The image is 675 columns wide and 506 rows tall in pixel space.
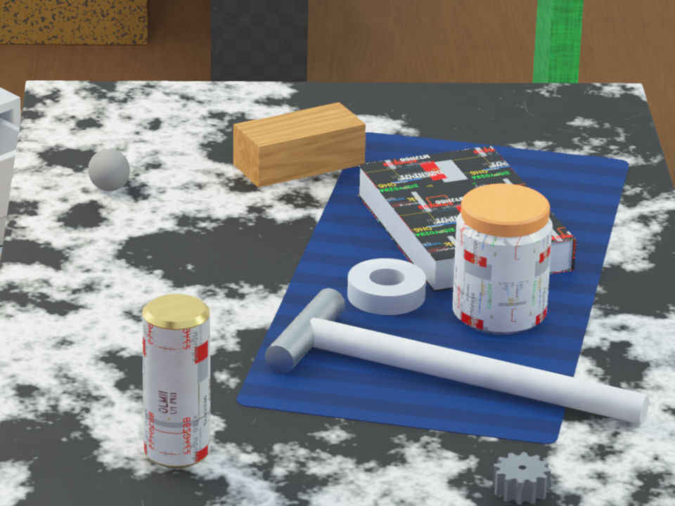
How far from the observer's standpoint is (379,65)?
4.801 m

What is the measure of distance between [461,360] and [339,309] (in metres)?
0.142

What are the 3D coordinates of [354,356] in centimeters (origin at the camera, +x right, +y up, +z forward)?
(1.4, -8.8, 240.4)

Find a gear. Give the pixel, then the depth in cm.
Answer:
[522,478], 221.2 cm

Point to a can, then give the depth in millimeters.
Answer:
(176, 380), 2208 millimeters

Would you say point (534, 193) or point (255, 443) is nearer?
point (255, 443)

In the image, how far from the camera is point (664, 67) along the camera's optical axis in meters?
4.819

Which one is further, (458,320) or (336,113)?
(336,113)

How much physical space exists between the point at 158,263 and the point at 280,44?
201.8 centimetres

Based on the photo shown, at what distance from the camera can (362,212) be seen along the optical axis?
264.7 cm

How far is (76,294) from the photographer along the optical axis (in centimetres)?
249.9

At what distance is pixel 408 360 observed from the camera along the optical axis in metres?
2.377

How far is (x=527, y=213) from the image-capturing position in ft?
7.913

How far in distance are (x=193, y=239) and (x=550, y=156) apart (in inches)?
15.24

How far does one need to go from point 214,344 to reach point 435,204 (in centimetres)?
28.6

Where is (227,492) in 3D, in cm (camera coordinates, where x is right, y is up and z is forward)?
(-8.6, -18.8, 222.2)

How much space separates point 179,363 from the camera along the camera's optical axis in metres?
2.202

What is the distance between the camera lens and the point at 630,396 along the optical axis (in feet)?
7.594

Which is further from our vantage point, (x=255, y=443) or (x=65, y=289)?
(x=65, y=289)
